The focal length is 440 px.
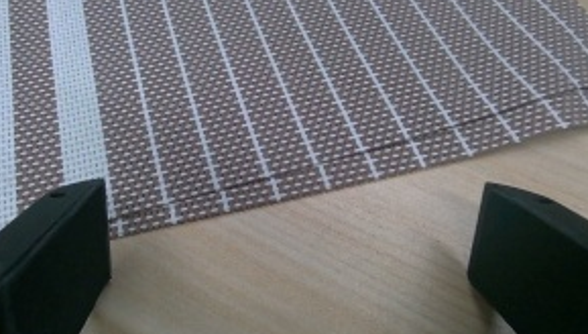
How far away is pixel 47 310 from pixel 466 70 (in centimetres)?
12.5

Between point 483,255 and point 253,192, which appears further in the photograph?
point 253,192

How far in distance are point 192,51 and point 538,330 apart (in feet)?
0.354

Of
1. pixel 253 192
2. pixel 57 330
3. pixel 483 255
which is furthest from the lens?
pixel 253 192

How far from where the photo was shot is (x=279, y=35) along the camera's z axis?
0.449 feet

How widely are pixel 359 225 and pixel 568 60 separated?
8.7 centimetres

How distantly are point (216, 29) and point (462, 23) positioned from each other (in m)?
0.078

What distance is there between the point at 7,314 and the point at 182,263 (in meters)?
0.052

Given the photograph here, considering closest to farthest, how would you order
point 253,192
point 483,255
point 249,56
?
point 483,255, point 253,192, point 249,56

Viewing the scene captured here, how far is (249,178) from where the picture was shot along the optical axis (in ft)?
0.369

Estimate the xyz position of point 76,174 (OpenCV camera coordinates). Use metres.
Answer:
(-0.056, 0.002, 0.108)

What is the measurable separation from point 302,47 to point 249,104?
27 millimetres

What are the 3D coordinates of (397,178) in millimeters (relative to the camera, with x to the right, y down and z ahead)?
(26, 3, 118)

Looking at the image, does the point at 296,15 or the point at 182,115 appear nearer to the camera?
the point at 182,115

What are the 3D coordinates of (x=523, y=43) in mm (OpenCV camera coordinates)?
(70, -38, 144)

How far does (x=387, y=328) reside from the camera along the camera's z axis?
99 mm

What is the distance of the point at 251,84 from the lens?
0.127m

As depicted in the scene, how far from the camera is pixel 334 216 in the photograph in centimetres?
11.0

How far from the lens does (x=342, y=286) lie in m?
0.102

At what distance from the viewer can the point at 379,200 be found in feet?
0.375

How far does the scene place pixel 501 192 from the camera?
85 mm

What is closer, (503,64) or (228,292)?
(228,292)

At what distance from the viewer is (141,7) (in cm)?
13.8
